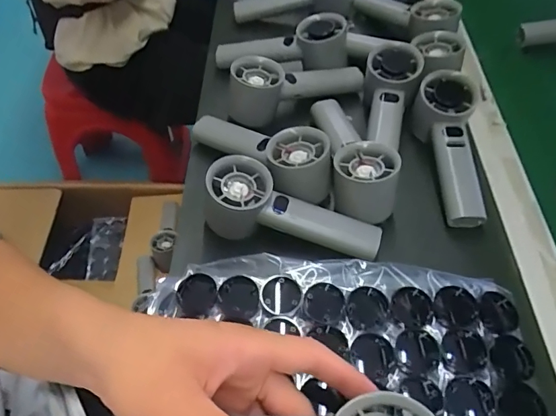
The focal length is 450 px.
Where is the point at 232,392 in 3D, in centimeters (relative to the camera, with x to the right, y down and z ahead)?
(-2.6, 10.4, 25.4)

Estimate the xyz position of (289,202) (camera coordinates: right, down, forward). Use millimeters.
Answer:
(10, -5, 402)

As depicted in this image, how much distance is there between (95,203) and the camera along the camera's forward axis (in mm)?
1027

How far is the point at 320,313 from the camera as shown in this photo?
32.2cm

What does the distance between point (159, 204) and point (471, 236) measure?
69.0 centimetres

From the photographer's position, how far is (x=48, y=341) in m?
0.254

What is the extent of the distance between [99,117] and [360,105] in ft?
2.349

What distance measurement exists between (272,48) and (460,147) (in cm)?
25.4

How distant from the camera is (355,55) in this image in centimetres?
53.4

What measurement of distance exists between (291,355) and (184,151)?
932 millimetres

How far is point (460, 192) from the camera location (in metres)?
0.420

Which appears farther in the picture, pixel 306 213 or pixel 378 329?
pixel 306 213

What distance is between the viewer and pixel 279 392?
25.7 cm

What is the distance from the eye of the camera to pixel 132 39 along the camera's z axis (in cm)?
85.3

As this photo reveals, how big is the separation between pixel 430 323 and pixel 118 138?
4.827 feet

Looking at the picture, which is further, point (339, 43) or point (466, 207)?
point (339, 43)

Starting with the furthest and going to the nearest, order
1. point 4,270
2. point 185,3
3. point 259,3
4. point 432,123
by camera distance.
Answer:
point 185,3 → point 259,3 → point 432,123 → point 4,270

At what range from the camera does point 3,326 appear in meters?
0.267

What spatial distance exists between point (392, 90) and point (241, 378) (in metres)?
0.352

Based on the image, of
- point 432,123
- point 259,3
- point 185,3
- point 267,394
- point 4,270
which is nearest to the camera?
point 267,394

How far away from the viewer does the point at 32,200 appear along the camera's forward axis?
99.4 cm

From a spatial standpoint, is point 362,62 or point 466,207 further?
point 362,62

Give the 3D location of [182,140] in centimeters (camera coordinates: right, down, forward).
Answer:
(-24.2, -17.1, 113.7)
